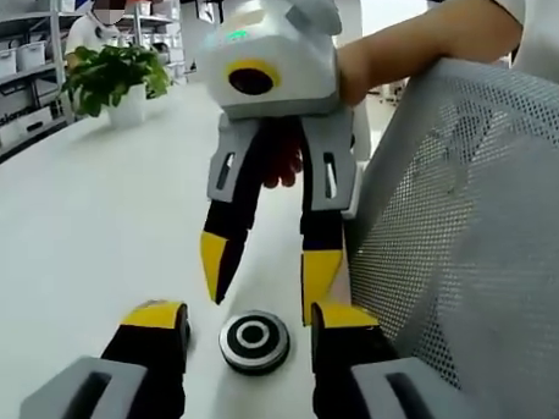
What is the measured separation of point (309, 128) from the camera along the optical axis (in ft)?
0.501

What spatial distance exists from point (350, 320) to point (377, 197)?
0.168m

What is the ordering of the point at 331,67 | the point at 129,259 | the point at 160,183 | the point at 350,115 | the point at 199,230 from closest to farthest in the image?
1. the point at 331,67
2. the point at 350,115
3. the point at 129,259
4. the point at 199,230
5. the point at 160,183

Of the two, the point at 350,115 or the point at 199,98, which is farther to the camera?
the point at 199,98

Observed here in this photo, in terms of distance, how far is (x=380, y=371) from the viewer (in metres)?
0.060

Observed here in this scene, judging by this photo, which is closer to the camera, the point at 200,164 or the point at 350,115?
the point at 350,115

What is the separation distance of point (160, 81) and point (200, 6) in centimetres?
140.2

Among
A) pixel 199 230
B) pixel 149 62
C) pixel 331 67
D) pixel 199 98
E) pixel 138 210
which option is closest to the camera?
pixel 331 67

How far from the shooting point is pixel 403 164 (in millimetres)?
213

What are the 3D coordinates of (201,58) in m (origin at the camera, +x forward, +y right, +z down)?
(0.110, -0.038, -0.076)

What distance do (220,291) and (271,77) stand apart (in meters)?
0.135

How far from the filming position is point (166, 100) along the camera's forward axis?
1057mm

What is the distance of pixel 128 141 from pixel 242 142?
53.3 centimetres

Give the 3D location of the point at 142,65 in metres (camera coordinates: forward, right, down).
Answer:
(0.597, -0.401, -0.420)

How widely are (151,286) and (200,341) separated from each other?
0.233 ft

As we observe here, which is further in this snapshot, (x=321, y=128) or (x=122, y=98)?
(x=122, y=98)

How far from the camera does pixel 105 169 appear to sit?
1.343 feet

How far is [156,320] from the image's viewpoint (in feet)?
0.285

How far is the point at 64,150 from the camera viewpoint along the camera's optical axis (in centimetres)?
56.3

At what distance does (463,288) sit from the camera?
124mm

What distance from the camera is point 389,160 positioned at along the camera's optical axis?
0.761 ft

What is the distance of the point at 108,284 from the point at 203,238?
4.59 inches

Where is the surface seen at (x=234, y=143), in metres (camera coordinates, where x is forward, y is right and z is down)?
(0.169, -0.030, -0.044)
